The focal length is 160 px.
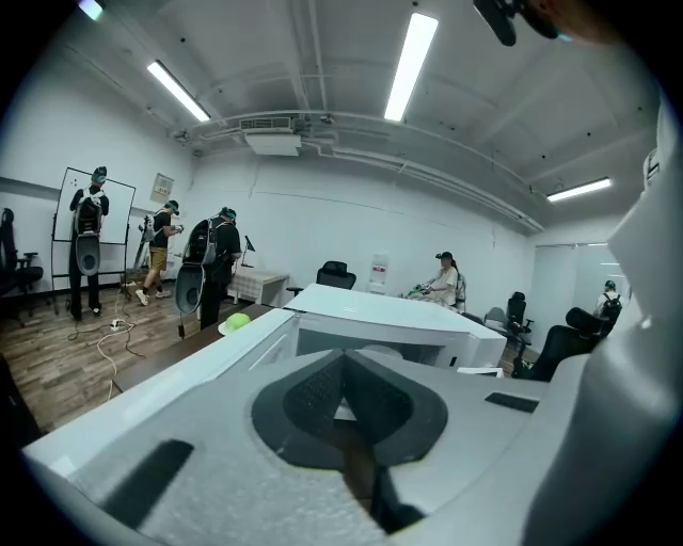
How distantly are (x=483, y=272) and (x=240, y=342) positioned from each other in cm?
386.9

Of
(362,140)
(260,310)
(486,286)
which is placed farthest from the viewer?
(486,286)

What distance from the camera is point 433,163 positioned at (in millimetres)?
2351

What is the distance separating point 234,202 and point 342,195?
2.09 m

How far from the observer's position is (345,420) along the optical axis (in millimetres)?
272

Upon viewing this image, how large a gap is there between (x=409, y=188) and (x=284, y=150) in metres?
2.30

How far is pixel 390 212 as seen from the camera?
263.9 centimetres

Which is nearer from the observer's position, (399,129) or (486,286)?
(399,129)

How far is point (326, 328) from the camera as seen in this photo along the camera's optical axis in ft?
0.85

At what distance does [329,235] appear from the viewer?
8.739 ft

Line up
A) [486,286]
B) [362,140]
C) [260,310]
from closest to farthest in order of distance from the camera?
1. [260,310]
2. [362,140]
3. [486,286]

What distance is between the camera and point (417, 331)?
259mm

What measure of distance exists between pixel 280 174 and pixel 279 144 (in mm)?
588

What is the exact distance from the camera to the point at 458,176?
235.7cm

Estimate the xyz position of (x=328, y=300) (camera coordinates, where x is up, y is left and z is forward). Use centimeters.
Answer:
(-6.4, 3.0, 35.2)

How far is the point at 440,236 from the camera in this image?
263.3 centimetres

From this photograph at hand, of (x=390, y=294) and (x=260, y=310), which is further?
(x=390, y=294)

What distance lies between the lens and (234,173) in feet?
8.63

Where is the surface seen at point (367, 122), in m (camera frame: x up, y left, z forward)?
(2.255, -0.389, 1.900)

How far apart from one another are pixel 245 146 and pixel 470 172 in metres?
4.48

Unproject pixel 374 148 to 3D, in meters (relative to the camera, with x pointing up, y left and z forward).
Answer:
(2.083, -0.546, 2.322)

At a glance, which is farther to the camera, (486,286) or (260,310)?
(486,286)

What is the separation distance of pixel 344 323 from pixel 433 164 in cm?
333.2
